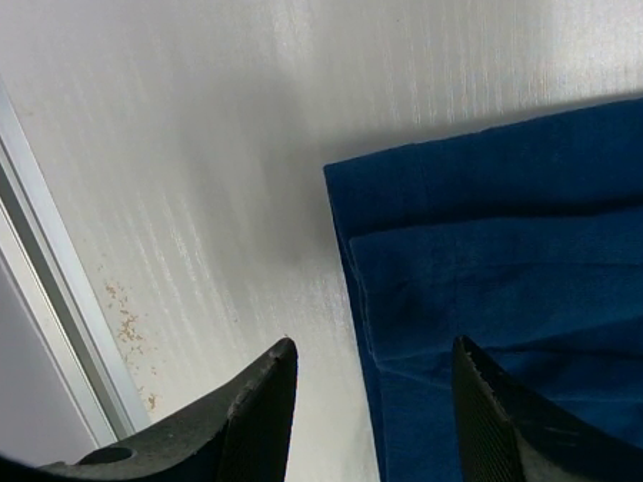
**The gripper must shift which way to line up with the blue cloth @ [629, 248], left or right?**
Right

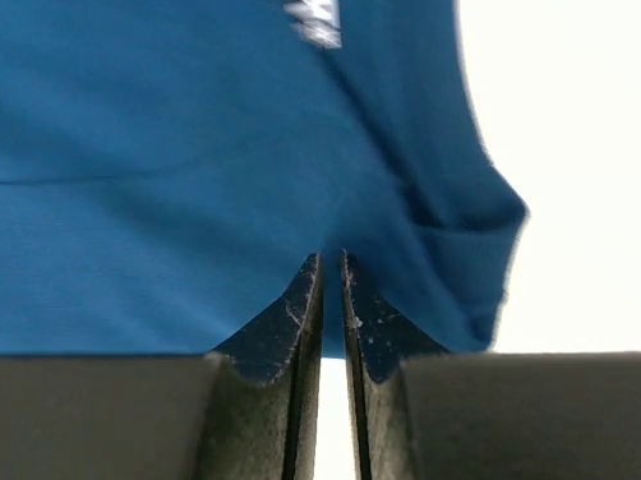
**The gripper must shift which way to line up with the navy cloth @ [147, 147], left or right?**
Left

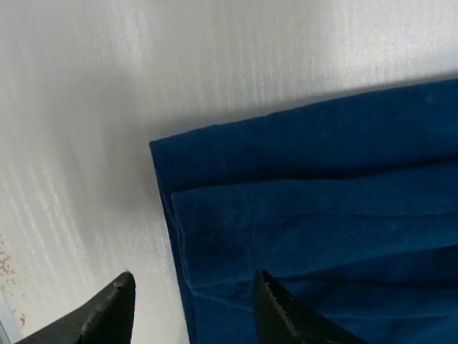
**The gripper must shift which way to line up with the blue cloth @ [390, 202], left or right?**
Right

